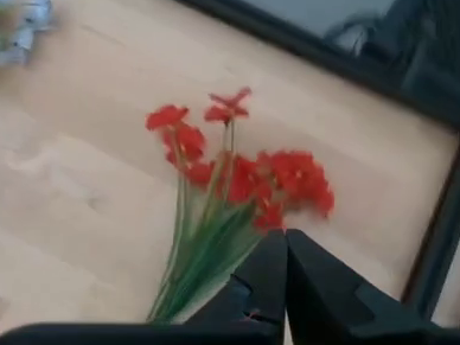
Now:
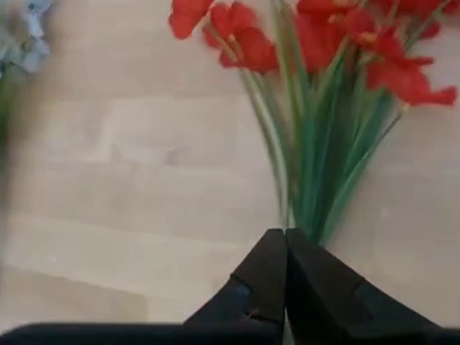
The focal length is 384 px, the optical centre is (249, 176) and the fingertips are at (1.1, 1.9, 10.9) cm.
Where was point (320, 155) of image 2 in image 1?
[204, 260]
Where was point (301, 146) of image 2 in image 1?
[195, 246]
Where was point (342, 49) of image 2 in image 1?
[250, 199]
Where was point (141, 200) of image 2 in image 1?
[48, 222]
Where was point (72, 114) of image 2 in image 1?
[17, 122]
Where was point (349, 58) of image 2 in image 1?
[250, 205]
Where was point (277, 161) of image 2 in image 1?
[175, 247]
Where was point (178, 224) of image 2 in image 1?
[73, 254]
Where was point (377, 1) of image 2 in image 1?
[278, 182]
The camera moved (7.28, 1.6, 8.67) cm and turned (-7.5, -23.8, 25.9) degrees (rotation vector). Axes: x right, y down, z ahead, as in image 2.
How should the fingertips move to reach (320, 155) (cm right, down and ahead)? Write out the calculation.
Match in image 1: (204, 260)
Lens distortion: small
Corrected for the turn = (204, 260) rotated by (7.5, 23.8, -25.9) degrees = (393, 187)
Disparity in x = 393 - 320 = 73 px
Pixels from centre = 393 - 249 = 144 px
Depth = (focal length · move right - pixels from centre · move ahead) / disparity = (384 · 7.28 - 144 · 8.67) / 73 = (2795.52 - 1248.48) / 73 = 1547.04 / 73 = 21.2 cm
Right of the camera = (x - centre x) · depth / focal length = (320 - 249) · 21.2 / 384 = 3.9 cm
Down from the camera = (y - centre y) · depth / focal length = (155 - 176) · 21.2 / 384 = -1.2 cm
From the fingertips = (right, down, depth) - fingertips = (3.9, -1.2, 21.2) - (1.1, 1.9, 10.9) = (2.8, -3.1, 10.3) cm
Between the fingers? no
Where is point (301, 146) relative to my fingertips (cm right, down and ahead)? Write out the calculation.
Match in image 1: (195, 246)
Lens distortion: small
Corrected for the turn = (195, 246) rotated by (7.5, 23.8, -25.9) degrees = (378, 178)
Disparity in x = 378 - 301 = 77 px
Pixels from centre = 378 - 249 = 129 px
Depth = (focal length · move right - pixels from centre · move ahead) / disparity = (384 · 7.28 - 129 · 8.67) / 77 = (2795.52 - 1118.43) / 77 = 1677.09 / 77 = 21.8 cm
Right of the camera = (x - centre x) · depth / focal length = (301 - 249) · 21.8 / 384 = 3.0 cm
Down from the camera = (y - centre y) · depth / focal length = (146 - 176) · 21.8 / 384 = -1.7 cm
From the fingertips = (right, down, depth) - fingertips = (3.0, -1.7, 21.8) - (1.1, 1.9, 10.9) = (1.9, -3.6, 10.9) cm
Between the fingers? no
